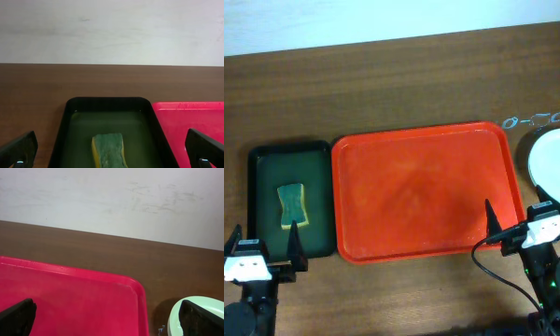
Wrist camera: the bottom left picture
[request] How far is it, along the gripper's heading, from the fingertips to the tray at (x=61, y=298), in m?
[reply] It's 0.171 meters.
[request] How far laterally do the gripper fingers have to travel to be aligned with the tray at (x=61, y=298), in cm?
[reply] 9.3 centimeters left, more or less.
